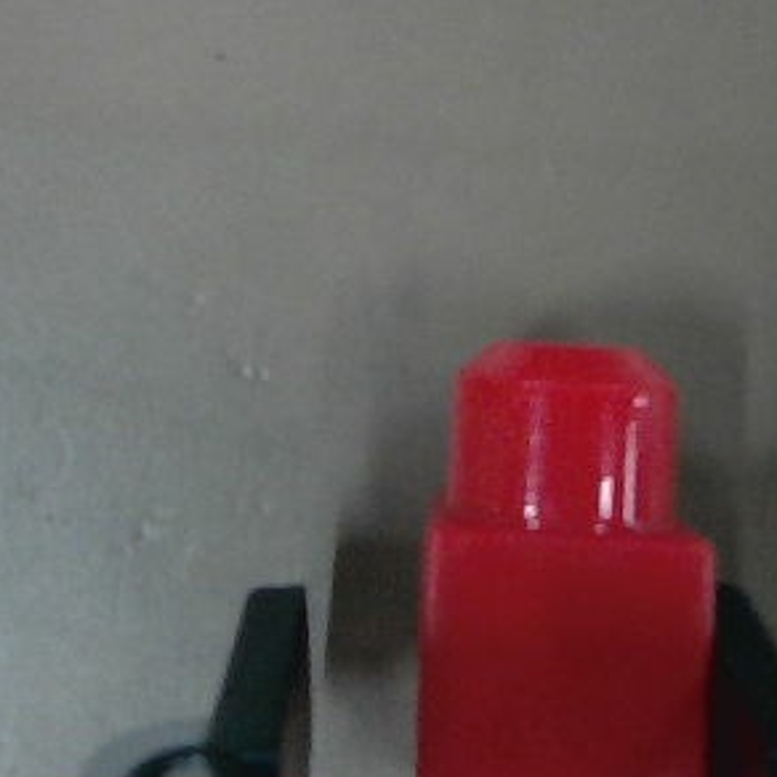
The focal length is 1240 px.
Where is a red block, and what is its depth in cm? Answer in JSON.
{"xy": [570, 594], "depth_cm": 13.2}
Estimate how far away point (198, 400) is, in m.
0.17
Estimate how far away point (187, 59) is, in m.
0.17
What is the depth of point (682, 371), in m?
0.17
